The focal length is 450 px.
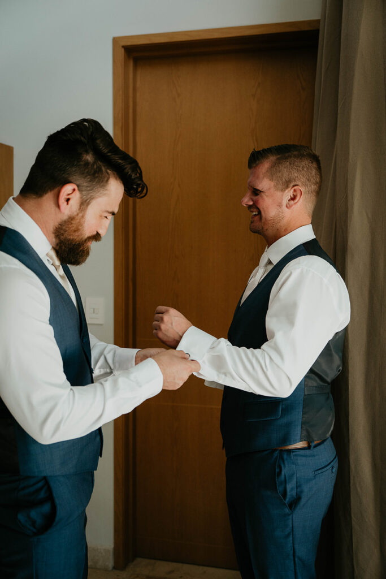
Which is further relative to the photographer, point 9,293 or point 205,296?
point 205,296

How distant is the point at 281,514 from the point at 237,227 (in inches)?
53.1

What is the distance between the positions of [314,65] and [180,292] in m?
1.27

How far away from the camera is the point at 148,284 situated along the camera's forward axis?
237 cm

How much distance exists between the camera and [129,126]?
2260mm

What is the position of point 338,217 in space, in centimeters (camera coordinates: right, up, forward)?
(54, 27, 167)

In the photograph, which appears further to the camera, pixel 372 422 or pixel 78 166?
pixel 372 422

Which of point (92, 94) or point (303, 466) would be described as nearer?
point (303, 466)

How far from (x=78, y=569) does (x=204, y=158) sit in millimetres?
1806

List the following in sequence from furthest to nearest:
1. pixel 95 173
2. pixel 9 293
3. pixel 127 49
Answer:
1. pixel 127 49
2. pixel 95 173
3. pixel 9 293

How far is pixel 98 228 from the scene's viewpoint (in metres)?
1.29

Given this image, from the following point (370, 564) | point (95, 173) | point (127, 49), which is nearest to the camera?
point (95, 173)

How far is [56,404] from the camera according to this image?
100 centimetres

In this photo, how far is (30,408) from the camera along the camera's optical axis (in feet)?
3.28

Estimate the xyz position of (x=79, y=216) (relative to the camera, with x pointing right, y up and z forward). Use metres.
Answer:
(-0.31, 0.20, 1.23)

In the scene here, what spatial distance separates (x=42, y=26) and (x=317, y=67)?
1.38 m

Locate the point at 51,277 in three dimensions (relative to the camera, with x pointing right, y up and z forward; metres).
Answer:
(-0.37, 0.03, 1.17)

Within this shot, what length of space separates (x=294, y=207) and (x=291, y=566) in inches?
43.8

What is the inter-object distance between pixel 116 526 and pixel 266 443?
135cm

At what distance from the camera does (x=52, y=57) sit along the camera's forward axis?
226 centimetres

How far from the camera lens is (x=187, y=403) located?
236 cm

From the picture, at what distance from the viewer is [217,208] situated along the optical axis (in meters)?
2.27

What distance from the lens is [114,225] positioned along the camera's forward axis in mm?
2242
